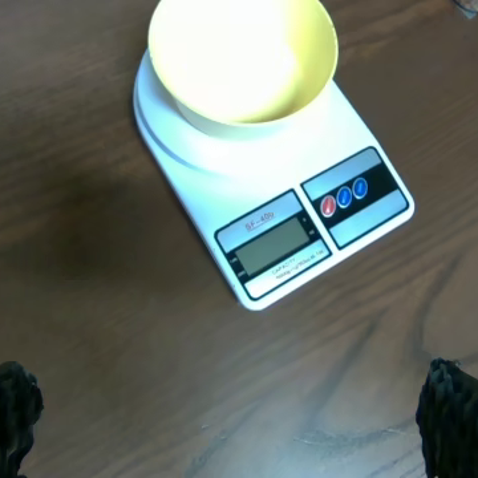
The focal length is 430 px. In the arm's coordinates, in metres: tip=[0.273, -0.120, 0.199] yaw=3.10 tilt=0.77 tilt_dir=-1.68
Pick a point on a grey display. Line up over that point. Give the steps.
Grey display: at (272, 248)
Going straight down, the gripper lands at: (208, 383)
Offset right in the image ≈ 0.041 m
Offset up in the image ≈ 0.089 m
Image right, in the arm's axes = (cos(yaw), sin(yaw)) = (cos(3.10), sin(3.10)) = (-0.999, 0.042)
Image up, in the arm's axes = (-sin(yaw), cos(yaw)) = (-0.042, -0.999)
Move = offset right * image right + offset up * image up = 0.041 * (-0.999, 0.042) + 0.089 * (-0.042, -0.999) = (-0.045, -0.087) m
New position = tip + move = (0.273, -0.120) + (-0.045, -0.087) = (0.228, -0.207) m
Length of the move = sqrt((-0.045)^2 + (-0.087)^2) = 0.098 m
Lined up already (within 0.02 m)? 0.098 >= 0.02, so no
